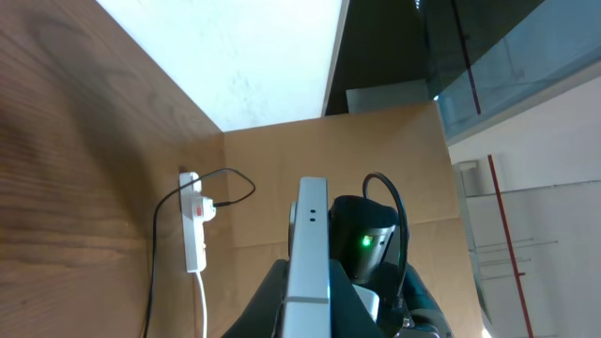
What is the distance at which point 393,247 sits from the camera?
27.2 centimetres

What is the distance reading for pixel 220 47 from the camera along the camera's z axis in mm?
576

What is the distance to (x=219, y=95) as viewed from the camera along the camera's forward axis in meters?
0.784

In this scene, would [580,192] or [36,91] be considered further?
[580,192]

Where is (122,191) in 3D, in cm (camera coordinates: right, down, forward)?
(-25.5, 3.1, 43.1)

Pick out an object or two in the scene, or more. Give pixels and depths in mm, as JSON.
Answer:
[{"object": "distant white power strip", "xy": [194, 229], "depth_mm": 631}, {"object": "slim blue-screened smartphone", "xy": [308, 244], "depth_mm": 87}]

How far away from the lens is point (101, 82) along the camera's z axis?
41.4 centimetres

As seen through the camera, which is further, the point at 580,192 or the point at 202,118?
the point at 580,192

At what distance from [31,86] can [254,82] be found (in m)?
0.485

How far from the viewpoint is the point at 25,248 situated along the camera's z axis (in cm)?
27.0

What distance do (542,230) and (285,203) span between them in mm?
3098

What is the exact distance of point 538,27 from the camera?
5.794 ft

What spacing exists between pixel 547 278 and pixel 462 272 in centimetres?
273.8

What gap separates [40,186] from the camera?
294 millimetres

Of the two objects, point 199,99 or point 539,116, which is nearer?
point 199,99

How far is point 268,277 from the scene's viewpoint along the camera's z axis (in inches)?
3.13

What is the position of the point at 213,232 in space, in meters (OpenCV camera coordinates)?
(-0.244, 0.173, 0.839)

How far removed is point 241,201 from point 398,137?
582 millimetres
